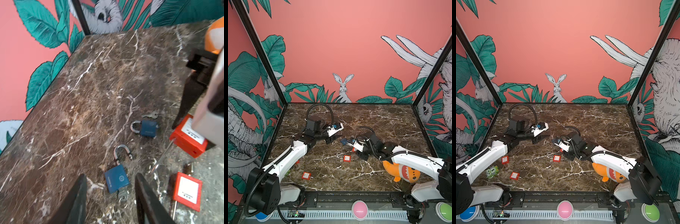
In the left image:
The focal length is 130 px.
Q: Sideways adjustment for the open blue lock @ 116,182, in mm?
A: It's 17 mm right.
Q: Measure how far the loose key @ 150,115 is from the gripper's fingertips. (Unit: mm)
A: It's 266 mm.
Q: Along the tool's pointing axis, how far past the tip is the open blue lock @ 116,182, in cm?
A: About 11 cm.
